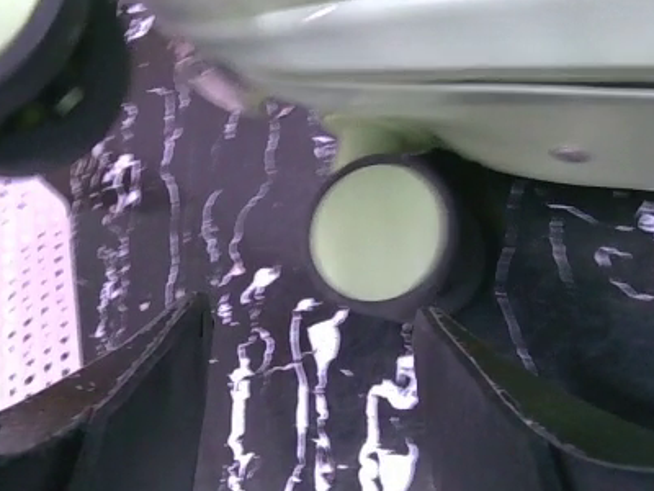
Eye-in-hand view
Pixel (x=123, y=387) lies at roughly 0.09 m from the camera.
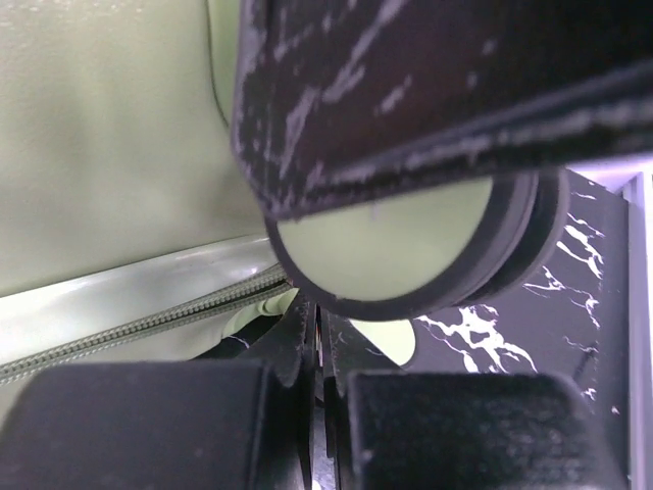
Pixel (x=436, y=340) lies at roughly 0.27 m from the camera.
